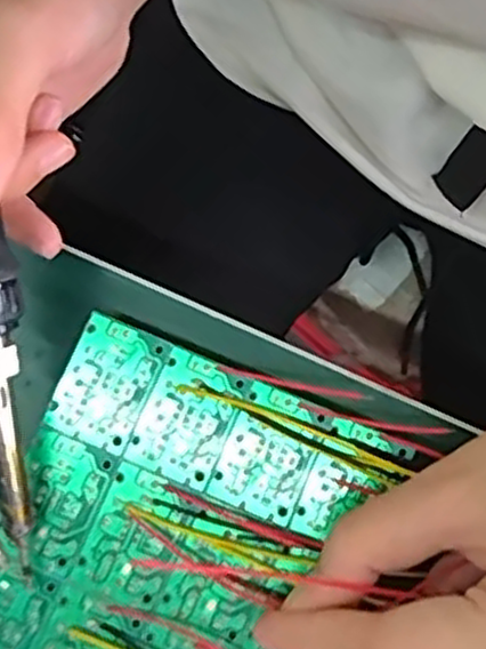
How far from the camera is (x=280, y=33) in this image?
39.8 centimetres

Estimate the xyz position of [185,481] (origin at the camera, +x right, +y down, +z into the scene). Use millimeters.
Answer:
(-15, 44, 244)

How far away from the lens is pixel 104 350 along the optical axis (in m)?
0.248

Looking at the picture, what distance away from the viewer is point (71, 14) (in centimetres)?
22.1

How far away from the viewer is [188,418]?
244 millimetres

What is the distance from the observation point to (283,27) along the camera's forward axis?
1.305ft

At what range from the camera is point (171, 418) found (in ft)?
0.804

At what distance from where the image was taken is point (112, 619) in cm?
24.3

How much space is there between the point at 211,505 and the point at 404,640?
71 millimetres

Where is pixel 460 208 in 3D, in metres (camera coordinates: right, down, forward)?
(0.112, -0.060, 0.407)

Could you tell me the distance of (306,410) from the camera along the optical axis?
241mm

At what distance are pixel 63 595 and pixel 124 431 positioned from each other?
46mm

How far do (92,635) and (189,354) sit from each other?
7.9 centimetres

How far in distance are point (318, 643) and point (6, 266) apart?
12.2 cm

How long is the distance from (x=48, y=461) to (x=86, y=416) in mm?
16

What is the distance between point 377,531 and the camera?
213 mm

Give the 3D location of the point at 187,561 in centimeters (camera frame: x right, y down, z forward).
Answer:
(-1.4, 6.5, 24.2)

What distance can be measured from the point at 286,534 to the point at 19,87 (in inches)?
5.53
